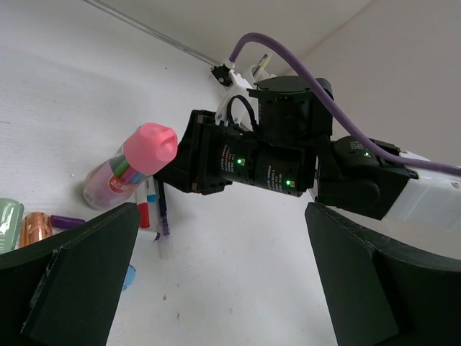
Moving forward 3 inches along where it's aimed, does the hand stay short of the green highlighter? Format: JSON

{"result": false}

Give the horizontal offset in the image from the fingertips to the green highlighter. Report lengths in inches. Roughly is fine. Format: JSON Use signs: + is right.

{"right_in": -7}

